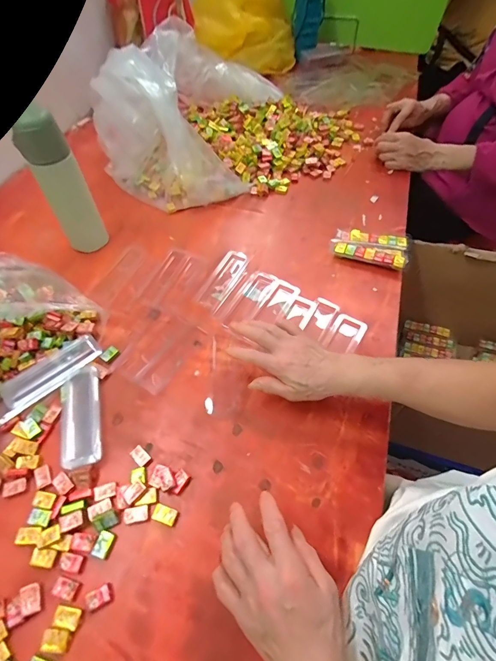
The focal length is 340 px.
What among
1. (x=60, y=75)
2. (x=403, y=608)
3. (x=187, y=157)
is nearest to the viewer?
(x=403, y=608)

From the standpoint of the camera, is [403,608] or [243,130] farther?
[243,130]

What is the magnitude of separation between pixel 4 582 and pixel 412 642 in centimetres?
39.8

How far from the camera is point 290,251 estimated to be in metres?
0.647

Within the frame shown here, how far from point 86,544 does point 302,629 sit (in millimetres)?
249

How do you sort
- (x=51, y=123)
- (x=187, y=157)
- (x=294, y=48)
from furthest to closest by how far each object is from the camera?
1. (x=294, y=48)
2. (x=187, y=157)
3. (x=51, y=123)

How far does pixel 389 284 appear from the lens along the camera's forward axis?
1.909ft

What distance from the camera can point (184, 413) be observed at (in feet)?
1.536

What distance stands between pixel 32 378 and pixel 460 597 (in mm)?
536

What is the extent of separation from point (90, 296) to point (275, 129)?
587mm

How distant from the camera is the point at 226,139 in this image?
0.808 meters

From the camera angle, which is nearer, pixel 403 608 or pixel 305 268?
pixel 403 608

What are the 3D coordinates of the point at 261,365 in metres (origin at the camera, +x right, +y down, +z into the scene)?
(0.017, 0.045, 0.433)

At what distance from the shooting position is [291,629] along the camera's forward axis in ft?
0.862

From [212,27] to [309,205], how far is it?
750 millimetres

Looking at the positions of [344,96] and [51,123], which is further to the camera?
[344,96]

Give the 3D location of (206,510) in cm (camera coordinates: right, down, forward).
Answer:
(-4.9, 21.3, 40.0)

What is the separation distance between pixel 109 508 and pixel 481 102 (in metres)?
1.196

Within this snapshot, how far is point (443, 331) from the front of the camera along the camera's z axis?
93.9 centimetres

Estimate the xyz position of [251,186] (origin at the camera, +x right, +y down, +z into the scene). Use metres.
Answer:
(0.007, -0.320, 0.747)

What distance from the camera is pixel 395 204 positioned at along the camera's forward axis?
695mm

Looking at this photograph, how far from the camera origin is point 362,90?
966 millimetres

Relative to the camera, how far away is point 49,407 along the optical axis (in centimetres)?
46.8
